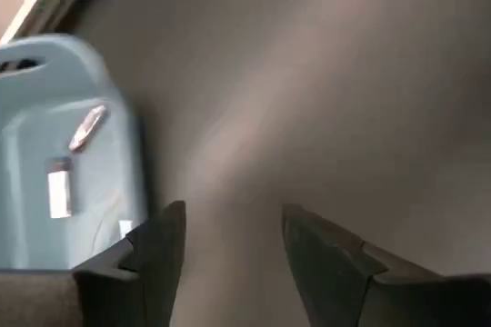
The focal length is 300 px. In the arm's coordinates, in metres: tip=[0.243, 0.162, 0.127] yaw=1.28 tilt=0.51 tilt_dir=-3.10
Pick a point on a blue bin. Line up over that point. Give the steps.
Blue bin: pixel (15, 173)
Where the gripper would land: (251, 211)
Offset right in the picture ≈ -0.206 m
Offset up in the picture ≈ 0.034 m
Picture right, in the arm's axes = (cos(yaw), sin(yaw)) = (cos(1.28), sin(1.28)) = (0.287, 0.958)
Picture up, in the arm's axes = (-sin(yaw), cos(yaw)) = (-0.958, 0.287)
Move = offset right × picture right + offset up × picture up = -0.206 × (0.287, 0.958) + 0.034 × (-0.958, 0.287) = (-0.092, -0.188) m
Target = tip + move = (0.243, 0.162) + (-0.092, -0.188) = (0.151, -0.026) m
Distance to move = √((-0.092)² + (-0.188)²) = 0.209 m
Lined up before moving (within 0.02 m)? 0.209 ≥ 0.02, so no
